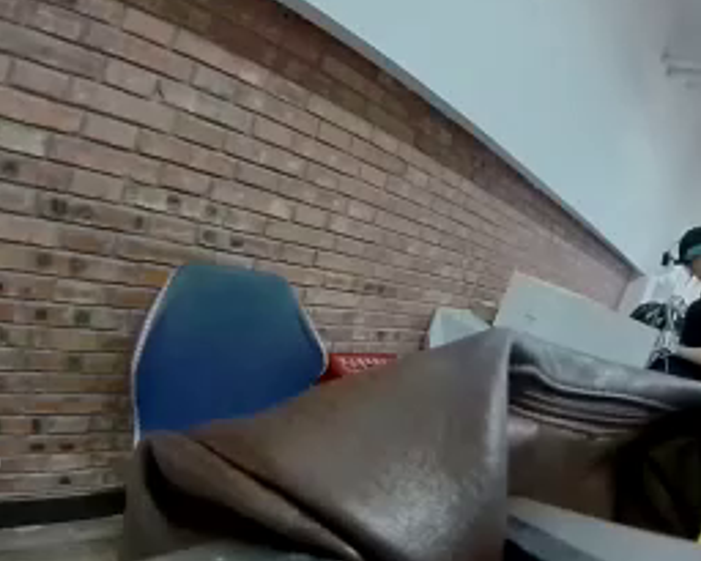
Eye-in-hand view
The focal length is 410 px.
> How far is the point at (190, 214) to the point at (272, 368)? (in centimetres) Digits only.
41.8
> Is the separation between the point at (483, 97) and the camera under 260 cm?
Yes.
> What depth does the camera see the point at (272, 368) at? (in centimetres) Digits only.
99.2
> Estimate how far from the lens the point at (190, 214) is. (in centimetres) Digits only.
99.6
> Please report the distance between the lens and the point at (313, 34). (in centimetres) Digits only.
100.5
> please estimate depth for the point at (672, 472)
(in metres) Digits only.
0.139
